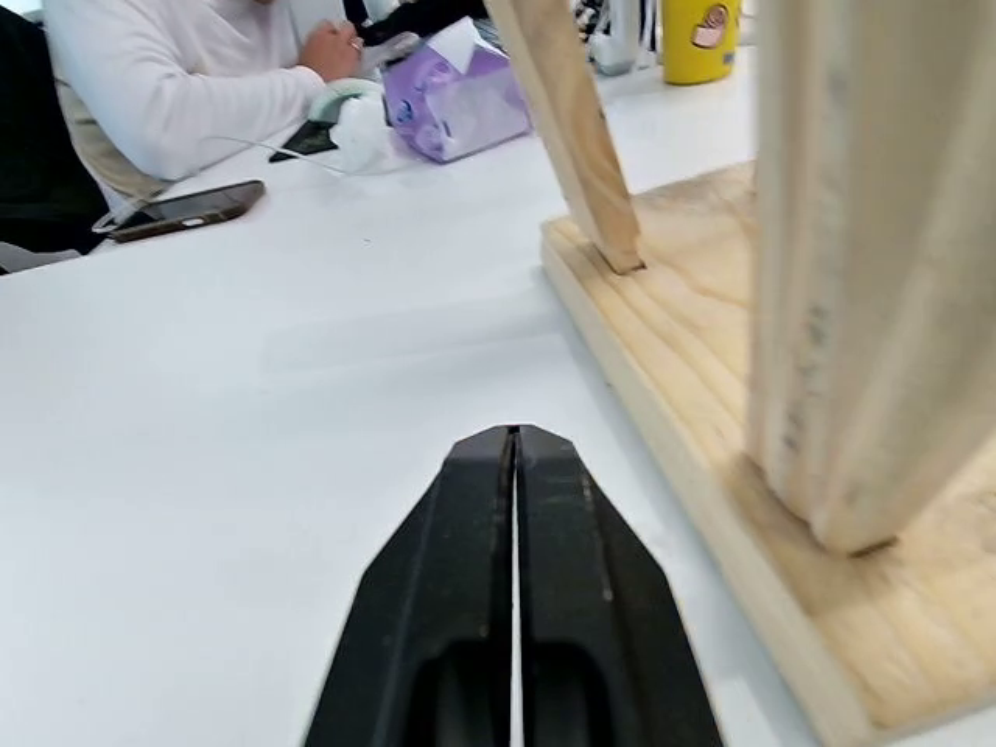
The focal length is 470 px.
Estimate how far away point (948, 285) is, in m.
0.066
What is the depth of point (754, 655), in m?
0.120
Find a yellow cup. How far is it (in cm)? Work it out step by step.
Pixel: (701, 27)
Endpoints: (663, 42), (736, 42)
Size in pixels = 736 − 663 = 73 px
True size ≈ 6.6 cm
Distance = focal length × true size / size in pixels = 470 × 6.6 / 73 = 42.5 cm
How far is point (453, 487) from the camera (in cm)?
7.4
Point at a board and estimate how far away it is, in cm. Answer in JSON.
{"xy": [880, 638], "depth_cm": 9.5}
